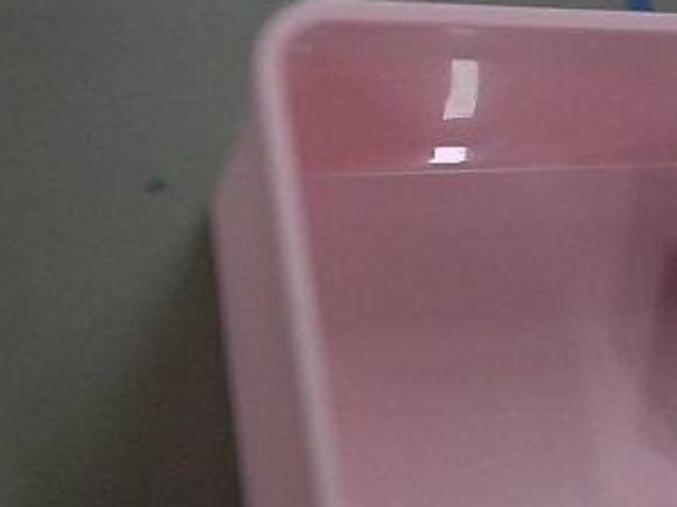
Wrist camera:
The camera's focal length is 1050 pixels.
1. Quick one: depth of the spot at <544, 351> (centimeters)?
about 29.2 centimeters
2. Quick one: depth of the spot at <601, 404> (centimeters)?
about 29.6 centimeters
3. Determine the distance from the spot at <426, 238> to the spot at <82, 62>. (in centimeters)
about 10.1 centimeters
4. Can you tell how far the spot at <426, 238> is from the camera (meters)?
about 0.284 meters
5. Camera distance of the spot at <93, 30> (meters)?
about 0.280 meters
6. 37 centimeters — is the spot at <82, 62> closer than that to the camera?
yes
